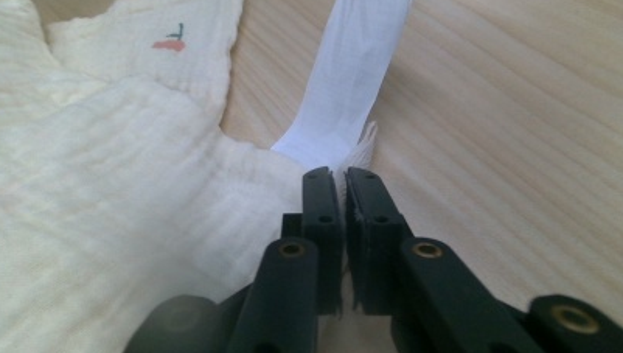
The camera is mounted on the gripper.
the point at (451, 80) depth from viewpoint: 13 cm
crinkly cream cloth visible: true
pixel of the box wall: box wall not found
